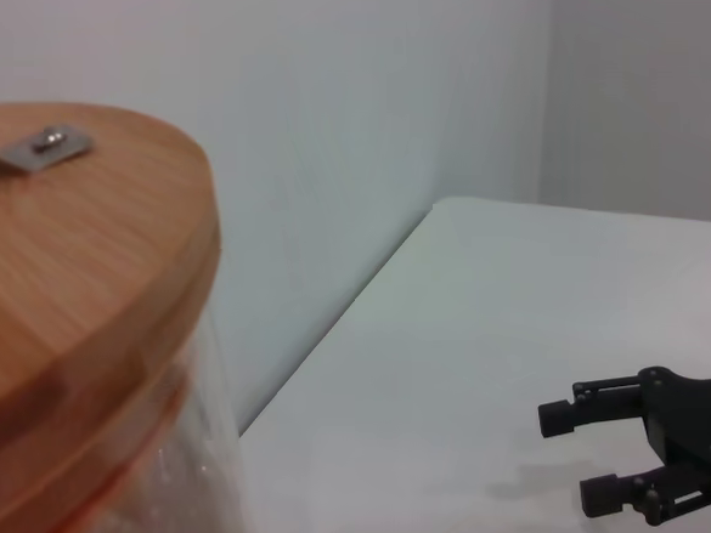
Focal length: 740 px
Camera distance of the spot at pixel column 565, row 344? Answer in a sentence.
Its depth is about 57.9 centimetres.
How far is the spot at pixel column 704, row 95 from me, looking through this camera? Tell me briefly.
About 98.8 centimetres.
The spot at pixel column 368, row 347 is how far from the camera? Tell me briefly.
Somewhere near 58.6 centimetres.
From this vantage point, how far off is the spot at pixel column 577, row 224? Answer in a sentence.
The spot at pixel column 577, row 224 sits about 75.8 centimetres away.
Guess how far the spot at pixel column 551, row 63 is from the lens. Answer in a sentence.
Its depth is about 104.6 centimetres.
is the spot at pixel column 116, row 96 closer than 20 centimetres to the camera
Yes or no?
no
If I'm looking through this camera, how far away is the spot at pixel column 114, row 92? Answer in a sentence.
It's roughly 36.4 centimetres from the lens.
